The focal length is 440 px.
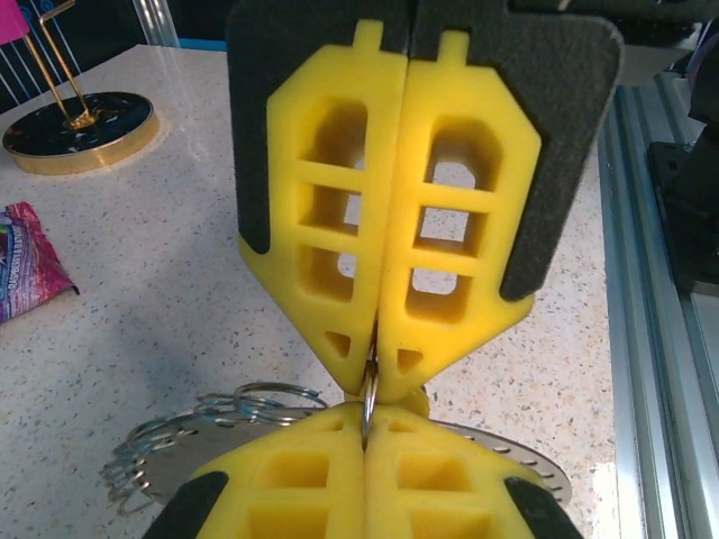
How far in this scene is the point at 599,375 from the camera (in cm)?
25.8

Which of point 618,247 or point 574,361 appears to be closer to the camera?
point 574,361

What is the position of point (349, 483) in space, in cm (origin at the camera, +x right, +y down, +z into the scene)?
(-0.1, 3.0, 6.2)

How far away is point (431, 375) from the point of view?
0.080m

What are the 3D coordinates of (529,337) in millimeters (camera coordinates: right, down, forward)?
(109, 44, 278)

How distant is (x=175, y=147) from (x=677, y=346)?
18.99 inches

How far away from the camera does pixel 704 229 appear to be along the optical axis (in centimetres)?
33.2

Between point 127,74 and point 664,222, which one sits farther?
point 127,74

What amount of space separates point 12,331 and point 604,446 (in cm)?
37.9

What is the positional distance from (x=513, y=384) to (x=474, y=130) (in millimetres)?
226

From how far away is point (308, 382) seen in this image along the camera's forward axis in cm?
26.4

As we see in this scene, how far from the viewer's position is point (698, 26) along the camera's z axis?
81mm

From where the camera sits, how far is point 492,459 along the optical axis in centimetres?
6.7

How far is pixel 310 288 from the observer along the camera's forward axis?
0.078 m

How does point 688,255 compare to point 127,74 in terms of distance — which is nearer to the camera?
point 688,255

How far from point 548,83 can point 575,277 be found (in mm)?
292

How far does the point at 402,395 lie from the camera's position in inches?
3.30
